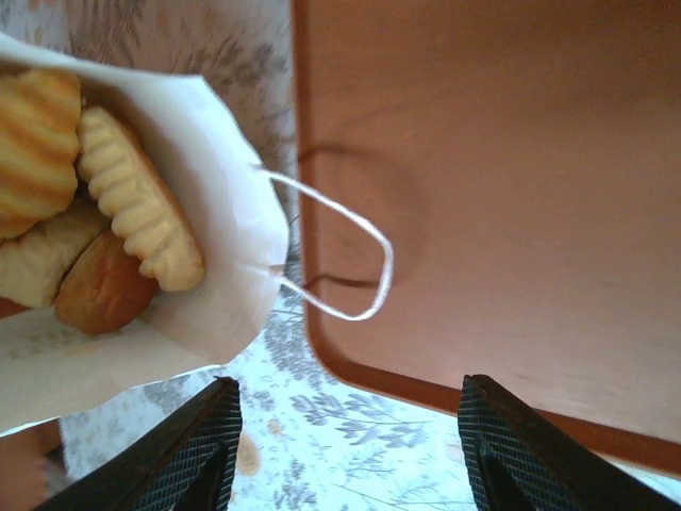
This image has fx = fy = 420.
Input: Can the hand, opened 2 centimetres, get around the fake bread at (114,165)? Yes or no?
Output: No.
Input: What's the depth to the paper bag in cm? A rough figure will do. Leave out the unit.
Output: 29
Input: how long is the fake bread at (114,165) actually, not in the image
In cm, please. A rough figure will do. Leave out the unit.
Output: 13
Input: Length of the straight line joining the fake bread at (114,165) and the paper bag at (249,240) in cm? A rough figure will do. Leave out the unit.
Output: 10
